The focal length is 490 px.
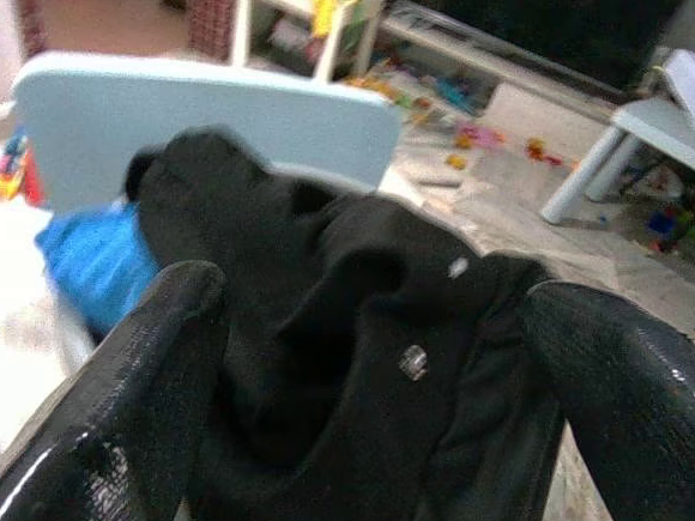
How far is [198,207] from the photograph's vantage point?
266mm

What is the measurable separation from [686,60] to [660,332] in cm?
104.2

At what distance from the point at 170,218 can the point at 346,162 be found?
33.2 cm

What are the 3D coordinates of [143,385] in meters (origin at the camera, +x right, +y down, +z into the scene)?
(-0.027, 0.016, 0.063)

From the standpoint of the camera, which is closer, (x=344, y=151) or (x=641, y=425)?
(x=641, y=425)

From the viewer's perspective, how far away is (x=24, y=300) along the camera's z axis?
98.9cm

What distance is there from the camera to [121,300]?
28.7cm

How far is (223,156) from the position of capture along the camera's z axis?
309 millimetres

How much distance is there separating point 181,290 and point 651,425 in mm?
74

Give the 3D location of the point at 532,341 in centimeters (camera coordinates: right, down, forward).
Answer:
(3.8, 1.7, 10.0)

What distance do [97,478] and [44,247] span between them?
1.001 ft

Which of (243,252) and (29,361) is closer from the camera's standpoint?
(243,252)

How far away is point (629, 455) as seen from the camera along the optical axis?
2.72 inches

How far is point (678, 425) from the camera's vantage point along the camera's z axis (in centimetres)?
6.0

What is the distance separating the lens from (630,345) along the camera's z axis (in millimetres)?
70

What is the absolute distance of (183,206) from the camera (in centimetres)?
26.8

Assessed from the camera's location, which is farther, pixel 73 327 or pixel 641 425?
pixel 73 327
